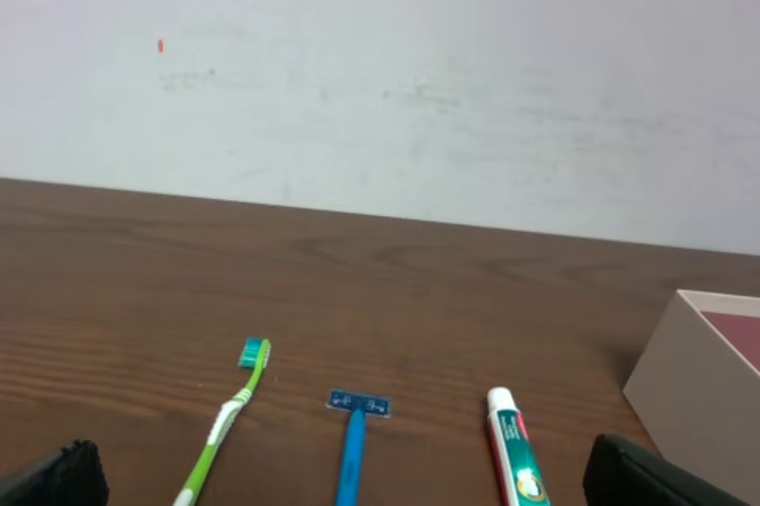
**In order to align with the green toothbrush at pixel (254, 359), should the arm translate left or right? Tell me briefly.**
Left, as far as I can tell.

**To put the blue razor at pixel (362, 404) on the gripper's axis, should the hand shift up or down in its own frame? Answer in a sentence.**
In the end effector's frame, the vertical direction toward the blue razor at pixel (362, 404) is down.

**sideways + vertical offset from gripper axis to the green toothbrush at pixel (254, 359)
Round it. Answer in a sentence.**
It's 2 in left and 5 in down in the gripper's frame.

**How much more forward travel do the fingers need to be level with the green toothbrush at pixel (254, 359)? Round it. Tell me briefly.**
About 9 in.

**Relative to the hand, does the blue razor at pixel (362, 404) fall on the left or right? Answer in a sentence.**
Pretty sure it's right.

